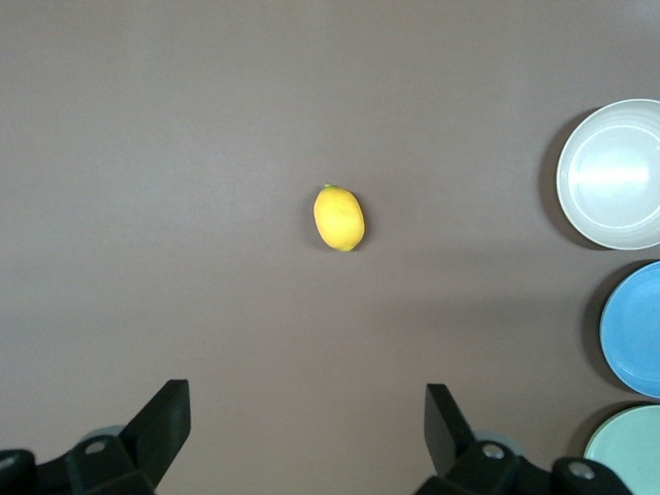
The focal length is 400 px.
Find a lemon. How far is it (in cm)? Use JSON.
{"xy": [337, 211], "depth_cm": 50.8}
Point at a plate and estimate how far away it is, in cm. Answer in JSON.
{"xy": [608, 169], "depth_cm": 53.8}
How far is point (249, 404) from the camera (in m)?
0.601
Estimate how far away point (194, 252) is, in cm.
58.1
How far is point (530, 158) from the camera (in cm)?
54.9
